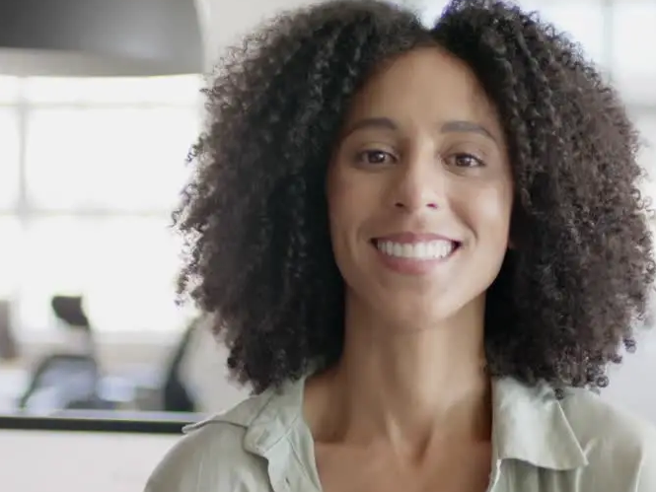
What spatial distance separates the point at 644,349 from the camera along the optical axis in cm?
622

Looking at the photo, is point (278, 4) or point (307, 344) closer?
point (307, 344)

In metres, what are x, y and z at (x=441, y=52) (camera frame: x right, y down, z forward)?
(0.11, -0.18, 1.10)

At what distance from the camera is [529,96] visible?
43.0 inches

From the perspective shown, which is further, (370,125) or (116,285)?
(116,285)

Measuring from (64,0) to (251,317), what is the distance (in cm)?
65

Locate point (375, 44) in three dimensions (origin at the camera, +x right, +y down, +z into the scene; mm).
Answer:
(45, -188, 1113)

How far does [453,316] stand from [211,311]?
0.27m

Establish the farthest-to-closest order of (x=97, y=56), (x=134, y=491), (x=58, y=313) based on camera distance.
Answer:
(x=58, y=313) → (x=97, y=56) → (x=134, y=491)

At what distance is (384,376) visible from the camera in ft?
3.69

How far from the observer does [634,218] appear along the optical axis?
1211 mm

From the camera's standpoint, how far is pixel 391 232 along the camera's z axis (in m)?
1.04

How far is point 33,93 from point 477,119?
20.3ft

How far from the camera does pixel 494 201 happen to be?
1079mm

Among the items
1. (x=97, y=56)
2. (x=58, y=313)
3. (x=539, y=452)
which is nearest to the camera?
(x=539, y=452)

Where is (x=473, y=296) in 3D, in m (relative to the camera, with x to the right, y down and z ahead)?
(0.14, 0.05, 1.09)

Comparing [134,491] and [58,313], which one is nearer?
[134,491]

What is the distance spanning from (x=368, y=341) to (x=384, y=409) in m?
0.07

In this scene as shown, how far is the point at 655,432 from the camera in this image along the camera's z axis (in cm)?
107

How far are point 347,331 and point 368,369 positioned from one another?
0.16ft

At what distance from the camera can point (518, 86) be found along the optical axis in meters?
1.09

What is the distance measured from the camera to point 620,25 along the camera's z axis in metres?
6.40

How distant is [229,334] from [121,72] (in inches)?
32.5
